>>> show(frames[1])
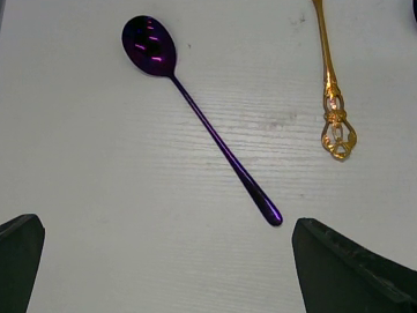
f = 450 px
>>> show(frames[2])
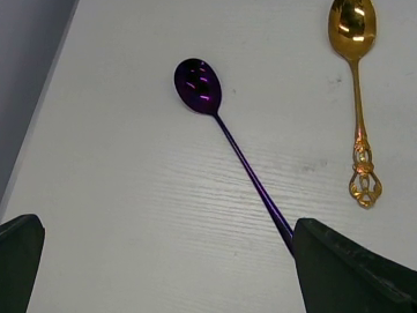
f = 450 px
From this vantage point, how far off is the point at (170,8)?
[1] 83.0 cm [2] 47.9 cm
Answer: 2
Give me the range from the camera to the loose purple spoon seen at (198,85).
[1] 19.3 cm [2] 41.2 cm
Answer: 2
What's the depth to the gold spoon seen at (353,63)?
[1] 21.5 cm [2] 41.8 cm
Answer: 2
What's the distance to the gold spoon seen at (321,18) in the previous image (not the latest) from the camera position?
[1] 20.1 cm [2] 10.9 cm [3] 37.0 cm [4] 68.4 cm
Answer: 3
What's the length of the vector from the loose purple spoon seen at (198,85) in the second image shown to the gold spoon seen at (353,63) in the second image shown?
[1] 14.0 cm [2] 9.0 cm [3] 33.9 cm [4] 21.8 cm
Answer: 1
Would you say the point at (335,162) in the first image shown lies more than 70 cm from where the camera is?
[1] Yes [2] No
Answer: 2
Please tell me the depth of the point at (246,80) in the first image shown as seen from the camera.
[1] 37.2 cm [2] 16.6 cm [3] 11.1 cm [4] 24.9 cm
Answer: 1
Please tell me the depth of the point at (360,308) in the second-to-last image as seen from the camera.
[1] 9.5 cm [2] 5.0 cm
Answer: 1
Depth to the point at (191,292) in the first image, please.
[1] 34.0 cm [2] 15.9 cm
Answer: 1
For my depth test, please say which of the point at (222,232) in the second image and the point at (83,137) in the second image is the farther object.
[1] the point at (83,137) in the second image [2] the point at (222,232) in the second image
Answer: 1
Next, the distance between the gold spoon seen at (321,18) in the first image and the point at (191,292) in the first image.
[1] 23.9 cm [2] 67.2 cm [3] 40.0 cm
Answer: 1
